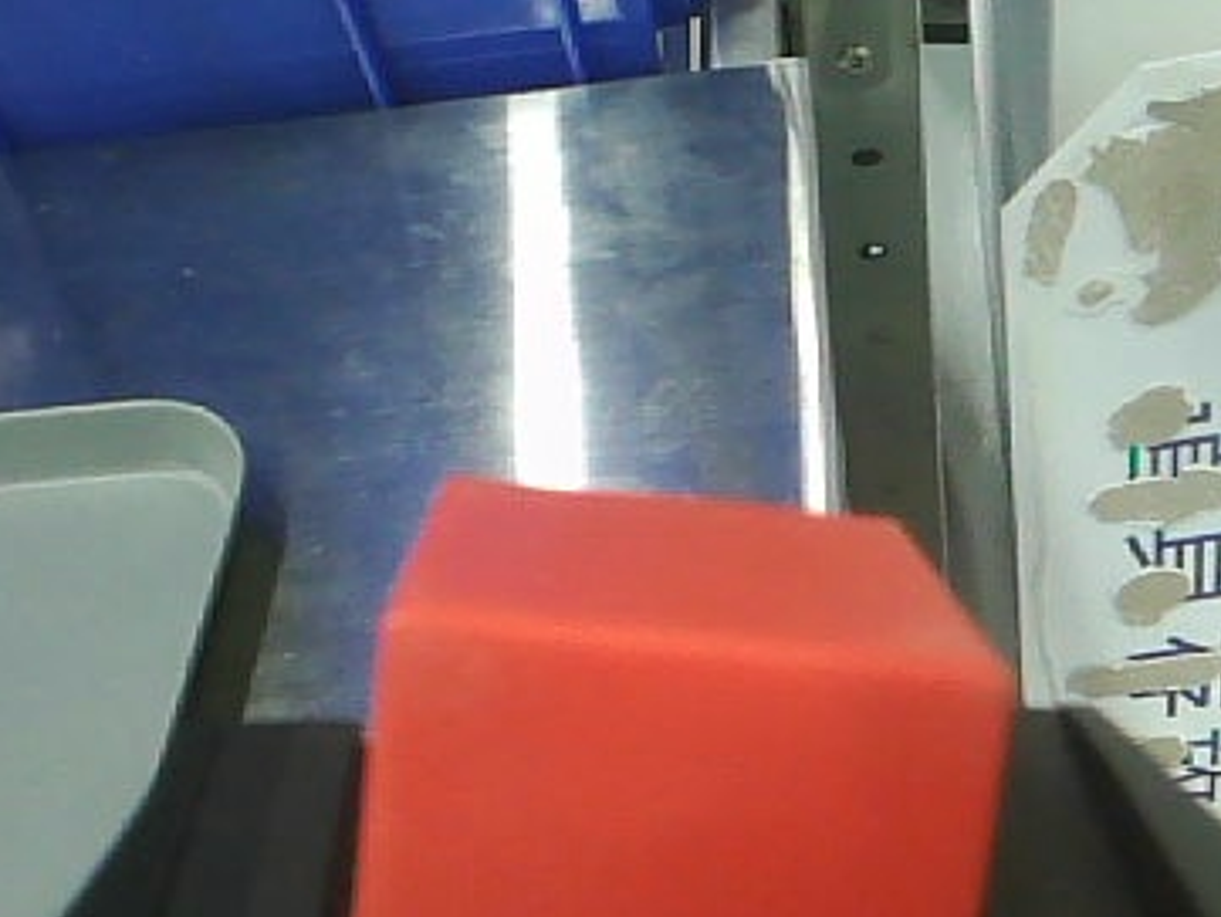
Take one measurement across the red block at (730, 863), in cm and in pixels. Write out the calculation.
Actual size ≈ 3.4 cm
Edge pixels: (362, 830), (982, 886)
Apparent size = √((982 - 362)² + (886 - 830)²) = 623 px
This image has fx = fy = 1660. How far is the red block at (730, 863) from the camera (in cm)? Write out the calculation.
Distance from the camera = focal length · actual size / apparent size = 1660 · 3.4 / 623 = 9.1 cm
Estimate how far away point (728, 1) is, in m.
0.566
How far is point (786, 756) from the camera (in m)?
0.090
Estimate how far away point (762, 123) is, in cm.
49.8
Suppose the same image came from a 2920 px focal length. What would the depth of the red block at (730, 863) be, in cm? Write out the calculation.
Distance from the camera = focal length · actual size / apparent size = 2920 · 3.4 / 623 = 15.9 cm
